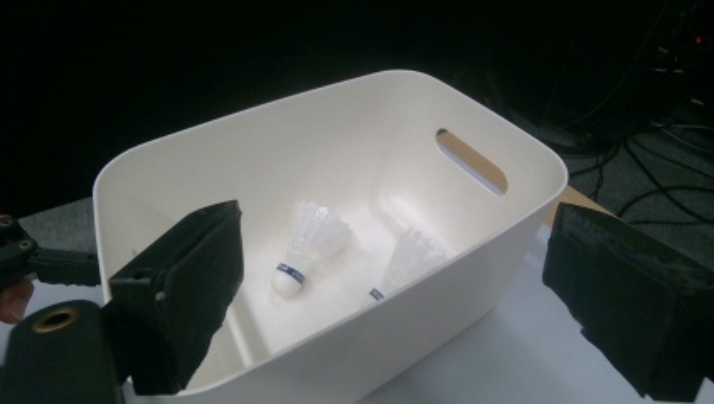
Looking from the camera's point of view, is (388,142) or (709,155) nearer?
(388,142)

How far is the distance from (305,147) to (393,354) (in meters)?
0.182

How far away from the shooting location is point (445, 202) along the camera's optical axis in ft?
1.136

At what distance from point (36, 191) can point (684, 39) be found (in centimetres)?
237.8

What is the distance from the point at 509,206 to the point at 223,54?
3.554ft

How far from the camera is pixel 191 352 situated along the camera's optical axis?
67mm

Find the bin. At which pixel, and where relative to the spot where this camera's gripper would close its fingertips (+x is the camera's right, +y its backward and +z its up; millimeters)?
[337,108], offset (-25, -200, 86)

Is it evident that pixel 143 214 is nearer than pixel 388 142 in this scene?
Yes

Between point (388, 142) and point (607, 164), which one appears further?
point (607, 164)

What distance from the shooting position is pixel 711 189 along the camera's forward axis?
130.1cm

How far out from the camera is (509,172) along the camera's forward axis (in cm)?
26.8

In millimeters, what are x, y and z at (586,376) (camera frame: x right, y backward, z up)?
(175, -275, -133)

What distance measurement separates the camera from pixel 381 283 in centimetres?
32.6

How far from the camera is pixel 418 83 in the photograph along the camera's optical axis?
1.031 ft

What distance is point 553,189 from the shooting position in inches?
8.80

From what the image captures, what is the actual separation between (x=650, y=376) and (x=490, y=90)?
148.6 cm

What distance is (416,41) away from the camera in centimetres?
140.8

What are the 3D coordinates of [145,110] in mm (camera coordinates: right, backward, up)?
(-646, -1117, 280)
